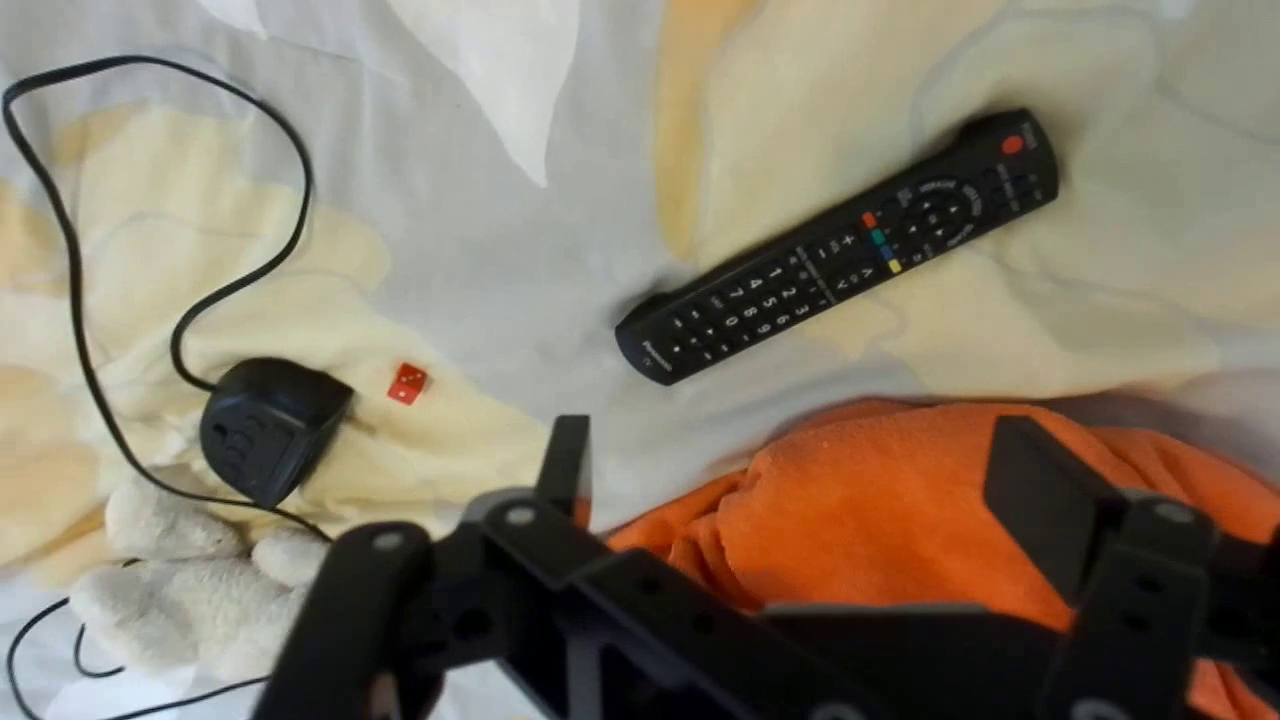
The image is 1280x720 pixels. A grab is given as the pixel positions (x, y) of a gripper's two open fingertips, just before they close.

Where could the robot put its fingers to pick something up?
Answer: [[200, 382], [339, 461]]

